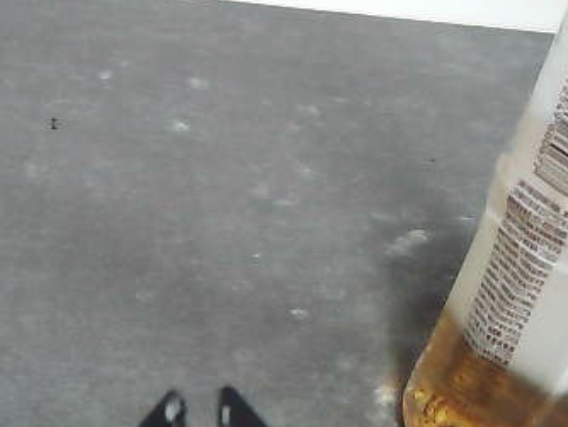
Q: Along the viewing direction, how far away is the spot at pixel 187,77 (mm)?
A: 540 millimeters
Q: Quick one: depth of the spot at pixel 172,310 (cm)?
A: 32.2 centimeters
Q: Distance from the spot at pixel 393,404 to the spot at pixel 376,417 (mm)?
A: 11 millimeters
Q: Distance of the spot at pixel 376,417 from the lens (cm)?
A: 29.4 centimeters
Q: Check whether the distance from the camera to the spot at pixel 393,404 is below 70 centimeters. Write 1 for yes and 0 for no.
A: 1
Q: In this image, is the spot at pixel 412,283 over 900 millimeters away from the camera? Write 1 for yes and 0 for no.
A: 0
